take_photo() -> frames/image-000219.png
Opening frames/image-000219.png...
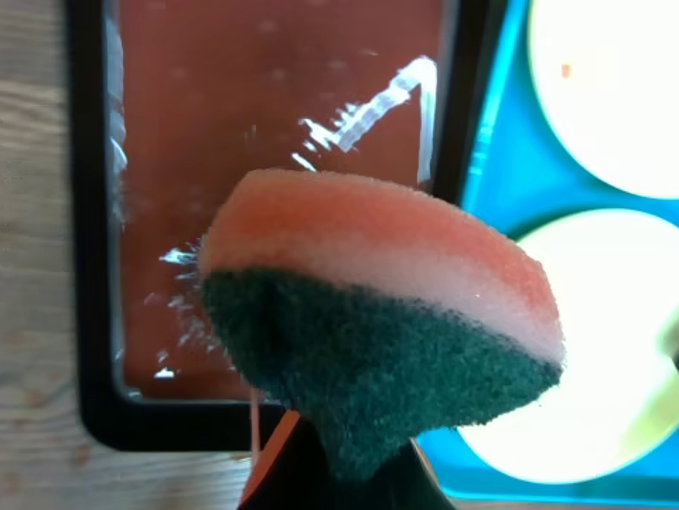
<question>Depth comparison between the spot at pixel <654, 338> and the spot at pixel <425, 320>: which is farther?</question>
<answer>spot at pixel <654, 338></answer>
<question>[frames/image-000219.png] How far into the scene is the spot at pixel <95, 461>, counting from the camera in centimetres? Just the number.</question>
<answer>28.9</answer>
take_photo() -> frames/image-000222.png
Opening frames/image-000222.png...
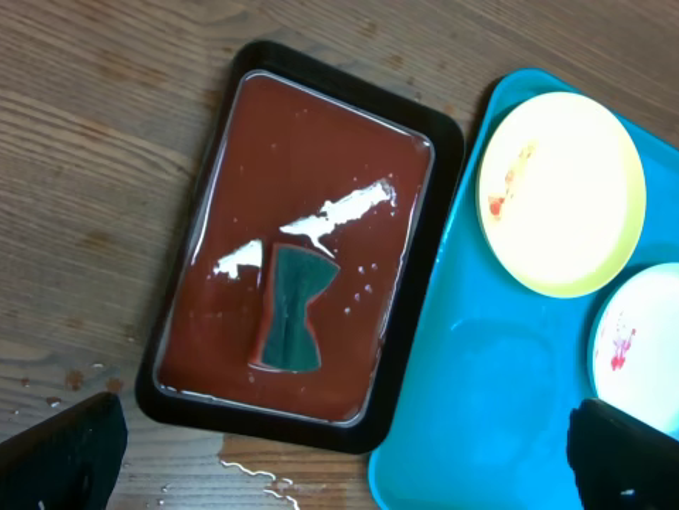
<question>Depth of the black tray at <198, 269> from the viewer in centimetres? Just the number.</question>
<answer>34.3</answer>
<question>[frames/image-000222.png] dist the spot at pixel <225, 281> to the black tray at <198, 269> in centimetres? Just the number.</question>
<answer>2.1</answer>
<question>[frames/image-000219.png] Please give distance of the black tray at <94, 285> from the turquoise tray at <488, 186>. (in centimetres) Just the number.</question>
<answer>23.0</answer>
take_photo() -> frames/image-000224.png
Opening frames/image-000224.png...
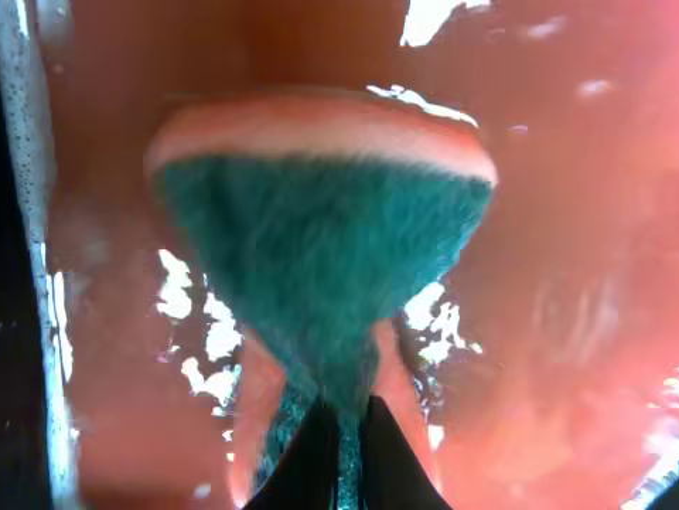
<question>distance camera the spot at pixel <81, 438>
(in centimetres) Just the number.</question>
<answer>11.8</answer>
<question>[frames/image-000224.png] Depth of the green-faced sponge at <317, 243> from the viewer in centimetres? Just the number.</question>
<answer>8.8</answer>
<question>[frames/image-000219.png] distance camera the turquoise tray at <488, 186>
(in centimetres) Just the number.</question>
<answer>26.9</answer>
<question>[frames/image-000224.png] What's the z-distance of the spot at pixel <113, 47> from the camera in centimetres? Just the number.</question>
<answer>7.9</answer>
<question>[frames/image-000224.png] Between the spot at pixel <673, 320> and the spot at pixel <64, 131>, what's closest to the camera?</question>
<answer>spot at pixel <64, 131></answer>
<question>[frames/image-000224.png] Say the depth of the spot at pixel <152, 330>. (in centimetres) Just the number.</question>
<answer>10.1</answer>
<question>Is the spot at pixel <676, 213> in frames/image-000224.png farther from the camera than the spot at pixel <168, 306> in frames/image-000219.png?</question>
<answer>No.</answer>
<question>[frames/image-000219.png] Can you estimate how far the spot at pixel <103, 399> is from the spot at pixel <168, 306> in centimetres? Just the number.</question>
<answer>6.4</answer>
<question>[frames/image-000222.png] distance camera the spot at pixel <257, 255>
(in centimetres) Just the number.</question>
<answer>35.5</answer>
